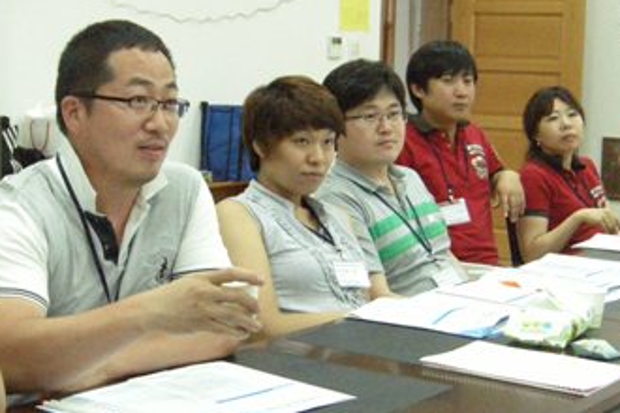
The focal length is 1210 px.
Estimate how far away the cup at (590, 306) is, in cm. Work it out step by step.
Opposite edges: (590, 288), (598, 329)
Physical size ≈ 8.4 cm
Size in pixels = √((598 - 590)² + (329 - 288)²) = 42 px
Depth = focal length · physical size / size in pixels = 1210 · 8.4 / 42 = 242.0 cm
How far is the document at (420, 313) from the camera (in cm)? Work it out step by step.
Opposite edges: (365, 305), (500, 327)
Physical size ≈ 30.1 cm
Size in pixels = √((500 - 365)² + (327 - 305)²) = 137 px
Depth = focal length · physical size / size in pixels = 1210 · 30.1 / 137 = 265.8 cm
